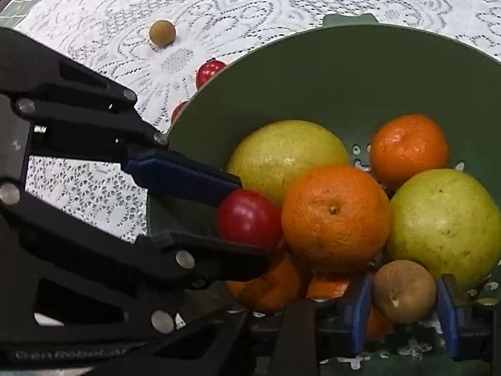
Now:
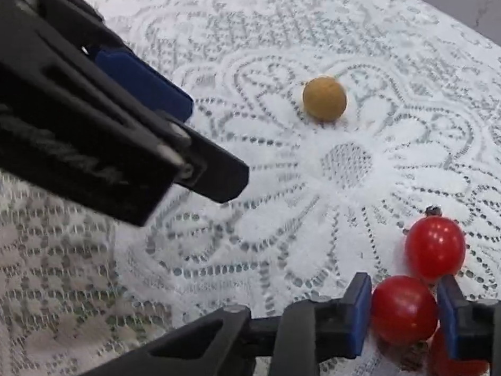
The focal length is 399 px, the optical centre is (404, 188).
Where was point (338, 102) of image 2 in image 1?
[167, 31]
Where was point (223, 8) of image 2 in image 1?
[111, 12]
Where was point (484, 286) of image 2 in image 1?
hidden
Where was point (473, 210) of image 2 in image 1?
hidden
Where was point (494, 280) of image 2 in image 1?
hidden
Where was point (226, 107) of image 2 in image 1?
[114, 65]
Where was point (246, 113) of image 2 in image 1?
[124, 63]
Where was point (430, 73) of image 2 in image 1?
out of view
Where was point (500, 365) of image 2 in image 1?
on the gripper
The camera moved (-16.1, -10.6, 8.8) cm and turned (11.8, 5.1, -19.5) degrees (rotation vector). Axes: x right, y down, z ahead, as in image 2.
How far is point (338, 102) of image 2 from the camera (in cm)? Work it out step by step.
Same point in image 1: (167, 31)
Lens distortion: too large to triangulate
Depth by eye ≈ 23.2 cm
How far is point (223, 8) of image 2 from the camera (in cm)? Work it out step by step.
Same point in image 1: (111, 12)
Lens distortion: too large to triangulate
Depth by eye ≈ 28.8 cm
